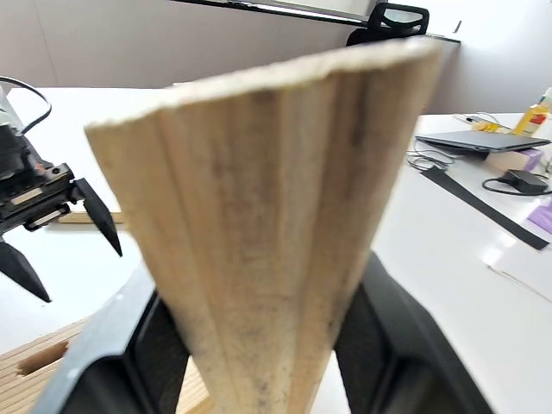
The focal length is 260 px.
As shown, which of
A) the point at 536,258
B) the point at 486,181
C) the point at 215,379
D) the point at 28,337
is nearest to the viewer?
the point at 215,379

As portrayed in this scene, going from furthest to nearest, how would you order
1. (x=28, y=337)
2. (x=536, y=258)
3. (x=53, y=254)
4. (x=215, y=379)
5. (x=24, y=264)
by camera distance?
(x=536, y=258), (x=53, y=254), (x=28, y=337), (x=24, y=264), (x=215, y=379)

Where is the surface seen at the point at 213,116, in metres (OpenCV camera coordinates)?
(-0.009, -0.017, 0.042)

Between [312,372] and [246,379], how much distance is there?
2.0cm

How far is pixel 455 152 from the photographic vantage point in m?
0.787

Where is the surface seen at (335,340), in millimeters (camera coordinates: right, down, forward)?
(20, 34, 76)

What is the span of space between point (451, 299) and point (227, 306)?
42.3 cm

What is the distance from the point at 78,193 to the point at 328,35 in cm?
177.7

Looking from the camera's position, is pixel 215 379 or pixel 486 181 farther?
pixel 486 181

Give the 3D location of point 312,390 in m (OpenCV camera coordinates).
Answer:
(0.015, 0.056, 0.087)

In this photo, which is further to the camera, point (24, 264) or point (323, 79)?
point (24, 264)

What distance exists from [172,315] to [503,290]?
1.696 ft

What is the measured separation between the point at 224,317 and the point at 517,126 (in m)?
1.268

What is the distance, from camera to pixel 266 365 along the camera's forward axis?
0.250 ft

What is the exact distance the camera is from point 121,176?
49 mm

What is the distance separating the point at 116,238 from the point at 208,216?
8.09 inches

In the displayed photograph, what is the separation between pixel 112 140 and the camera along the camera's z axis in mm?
45

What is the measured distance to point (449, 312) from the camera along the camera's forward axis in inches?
14.08

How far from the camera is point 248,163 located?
0.151 ft

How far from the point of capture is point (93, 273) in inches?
12.68

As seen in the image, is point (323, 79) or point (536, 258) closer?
point (323, 79)

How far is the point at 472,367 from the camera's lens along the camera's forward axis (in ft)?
0.996

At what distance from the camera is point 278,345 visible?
0.071 metres
